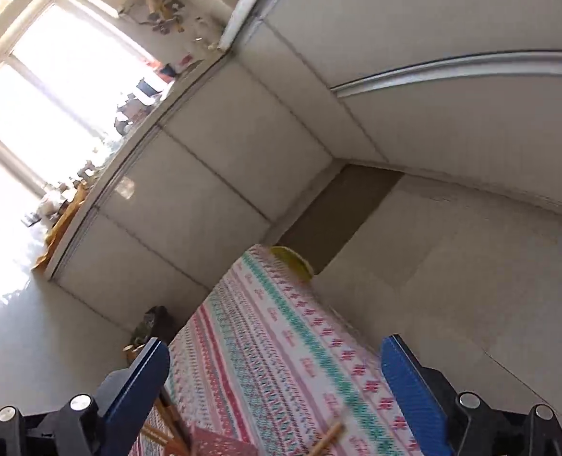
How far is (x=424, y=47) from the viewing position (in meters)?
0.42

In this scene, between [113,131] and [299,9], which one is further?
[113,131]

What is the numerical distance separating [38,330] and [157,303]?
55.8cm

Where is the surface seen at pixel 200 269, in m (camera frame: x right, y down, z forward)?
(-0.344, 0.173, 1.230)

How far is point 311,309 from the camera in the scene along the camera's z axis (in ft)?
1.43

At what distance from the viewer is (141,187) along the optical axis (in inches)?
41.92

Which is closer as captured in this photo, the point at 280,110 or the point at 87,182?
the point at 280,110

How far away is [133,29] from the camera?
1.28 m

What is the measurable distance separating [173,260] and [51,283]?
0.59m

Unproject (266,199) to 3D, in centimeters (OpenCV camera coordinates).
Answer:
(-6.1, -12.0, 125.5)

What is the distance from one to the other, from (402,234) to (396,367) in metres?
0.81

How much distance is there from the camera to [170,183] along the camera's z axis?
110.2 centimetres

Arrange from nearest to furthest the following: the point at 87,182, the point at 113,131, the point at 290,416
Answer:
the point at 290,416 → the point at 87,182 → the point at 113,131

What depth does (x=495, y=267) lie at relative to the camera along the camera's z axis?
21.47 inches

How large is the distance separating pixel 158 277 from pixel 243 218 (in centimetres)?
44.3

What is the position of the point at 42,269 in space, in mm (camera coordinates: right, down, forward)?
(-1033, 146, 971)

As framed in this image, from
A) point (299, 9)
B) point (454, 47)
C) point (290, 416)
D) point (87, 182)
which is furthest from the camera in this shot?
point (87, 182)

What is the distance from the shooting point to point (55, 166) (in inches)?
57.15

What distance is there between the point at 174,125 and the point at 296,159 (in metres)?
0.53

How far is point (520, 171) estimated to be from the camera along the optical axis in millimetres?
466

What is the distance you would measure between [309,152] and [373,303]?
2.446 ft

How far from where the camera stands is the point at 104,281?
1092 millimetres

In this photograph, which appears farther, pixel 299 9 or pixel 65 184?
pixel 65 184
